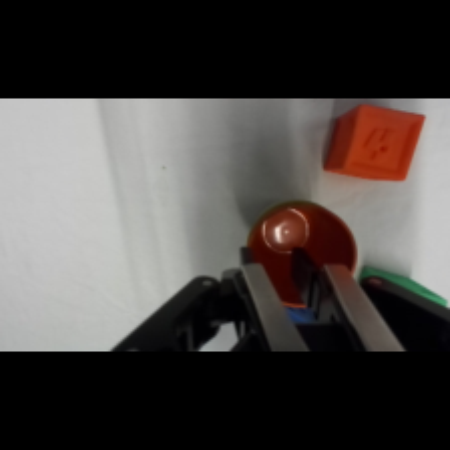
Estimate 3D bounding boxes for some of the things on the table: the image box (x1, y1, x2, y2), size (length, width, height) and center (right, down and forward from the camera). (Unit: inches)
- orange block: [325, 104, 426, 181]; [2.3, 2.2, 2.0]; [5.2, -2.8, 9.0] in

